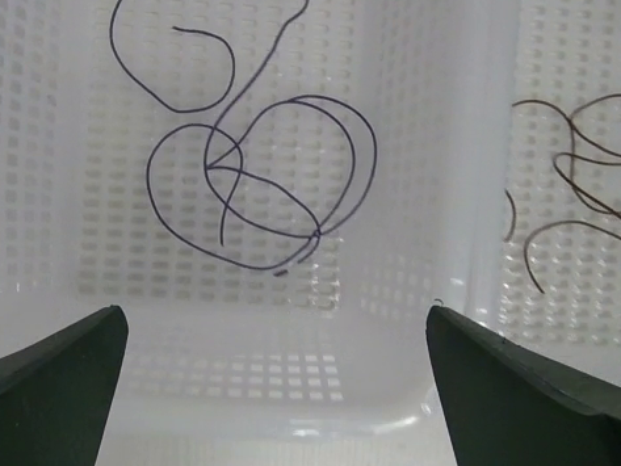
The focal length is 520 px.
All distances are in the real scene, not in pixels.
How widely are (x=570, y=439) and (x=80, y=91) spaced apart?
0.34 metres

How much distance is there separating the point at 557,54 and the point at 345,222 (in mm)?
181

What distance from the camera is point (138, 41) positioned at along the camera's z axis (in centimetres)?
33.4

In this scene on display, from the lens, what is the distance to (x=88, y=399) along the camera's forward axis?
0.379ft

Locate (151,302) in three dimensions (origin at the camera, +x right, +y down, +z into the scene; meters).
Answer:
(-0.108, 0.047, 0.333)

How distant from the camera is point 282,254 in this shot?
1.111ft

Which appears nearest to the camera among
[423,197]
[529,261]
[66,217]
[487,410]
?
[487,410]

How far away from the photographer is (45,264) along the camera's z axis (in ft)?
1.03

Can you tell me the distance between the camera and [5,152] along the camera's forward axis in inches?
11.01

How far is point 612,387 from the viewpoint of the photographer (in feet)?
0.28

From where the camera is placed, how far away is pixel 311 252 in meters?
0.34

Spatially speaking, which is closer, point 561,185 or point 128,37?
point 128,37

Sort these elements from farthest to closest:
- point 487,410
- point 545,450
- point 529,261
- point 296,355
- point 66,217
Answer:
point 529,261 → point 66,217 → point 296,355 → point 487,410 → point 545,450

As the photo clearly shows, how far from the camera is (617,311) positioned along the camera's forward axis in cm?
36.0

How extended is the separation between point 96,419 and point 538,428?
98 millimetres

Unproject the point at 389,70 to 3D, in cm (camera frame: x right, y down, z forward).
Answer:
(4.6, -9.9, 32.2)

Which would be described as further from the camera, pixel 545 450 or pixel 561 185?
pixel 561 185

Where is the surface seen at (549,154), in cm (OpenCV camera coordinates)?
(15.8, -5.2, 35.6)

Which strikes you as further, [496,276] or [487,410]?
[496,276]

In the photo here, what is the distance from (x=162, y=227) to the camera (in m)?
0.33

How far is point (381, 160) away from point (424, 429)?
18.7 centimetres

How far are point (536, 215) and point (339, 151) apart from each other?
14.0cm

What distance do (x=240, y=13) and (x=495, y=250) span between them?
221 mm
